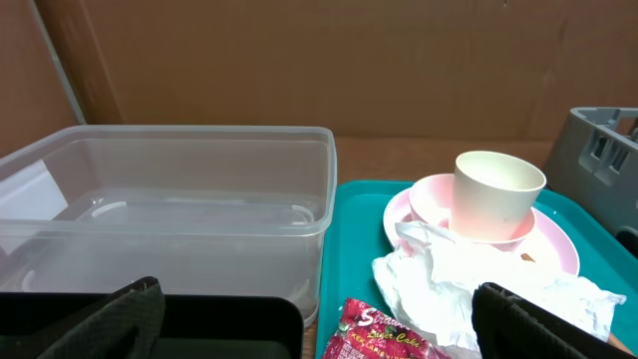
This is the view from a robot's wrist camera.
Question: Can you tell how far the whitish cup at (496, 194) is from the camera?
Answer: 27.8 cm

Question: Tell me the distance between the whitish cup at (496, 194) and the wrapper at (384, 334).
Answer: 15.2 cm

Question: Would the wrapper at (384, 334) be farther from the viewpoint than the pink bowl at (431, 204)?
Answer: no

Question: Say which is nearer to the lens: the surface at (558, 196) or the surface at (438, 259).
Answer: the surface at (438, 259)

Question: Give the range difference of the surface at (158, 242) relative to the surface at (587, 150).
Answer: -16.3 cm

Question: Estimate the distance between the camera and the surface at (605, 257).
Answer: 32.6 cm

